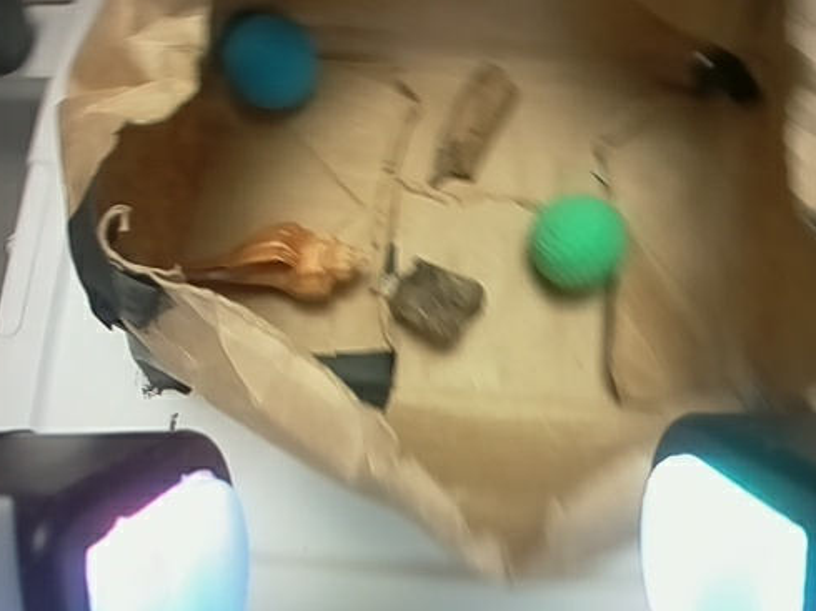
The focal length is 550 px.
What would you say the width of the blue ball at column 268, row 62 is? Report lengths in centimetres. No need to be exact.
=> 4 centimetres
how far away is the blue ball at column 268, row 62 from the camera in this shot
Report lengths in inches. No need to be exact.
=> 9 inches
